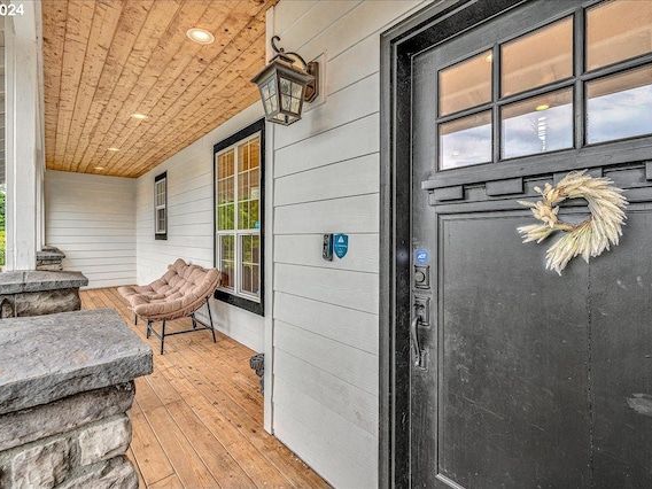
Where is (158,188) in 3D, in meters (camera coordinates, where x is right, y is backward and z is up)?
(-3.33, -7.13, 1.12)

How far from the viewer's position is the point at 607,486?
986 millimetres

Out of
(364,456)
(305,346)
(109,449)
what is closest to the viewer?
(109,449)

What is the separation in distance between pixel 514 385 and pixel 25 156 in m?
2.67

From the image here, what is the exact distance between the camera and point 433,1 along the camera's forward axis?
129 centimetres

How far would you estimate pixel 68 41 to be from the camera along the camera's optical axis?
2.63 meters

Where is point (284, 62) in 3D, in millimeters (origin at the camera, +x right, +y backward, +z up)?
(-228, -1934, 1002)

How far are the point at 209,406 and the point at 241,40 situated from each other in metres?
2.76

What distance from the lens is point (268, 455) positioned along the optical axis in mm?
2114

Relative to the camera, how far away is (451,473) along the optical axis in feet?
4.42

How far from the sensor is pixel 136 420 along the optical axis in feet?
8.37

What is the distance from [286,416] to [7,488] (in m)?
1.62

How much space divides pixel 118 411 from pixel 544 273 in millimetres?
1241

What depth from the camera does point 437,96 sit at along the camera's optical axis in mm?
1402

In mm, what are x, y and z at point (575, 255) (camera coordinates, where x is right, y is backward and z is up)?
(753, -1024, -33)

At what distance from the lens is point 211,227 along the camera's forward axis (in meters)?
4.83

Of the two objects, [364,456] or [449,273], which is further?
[364,456]

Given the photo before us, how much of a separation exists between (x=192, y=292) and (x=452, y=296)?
12.0 feet

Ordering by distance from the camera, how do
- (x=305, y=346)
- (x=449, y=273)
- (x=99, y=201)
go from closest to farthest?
(x=449, y=273) < (x=305, y=346) < (x=99, y=201)

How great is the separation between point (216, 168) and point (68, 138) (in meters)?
2.39

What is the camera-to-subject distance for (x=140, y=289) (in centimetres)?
537

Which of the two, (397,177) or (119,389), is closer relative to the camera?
(119,389)

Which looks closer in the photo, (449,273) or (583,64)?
(583,64)
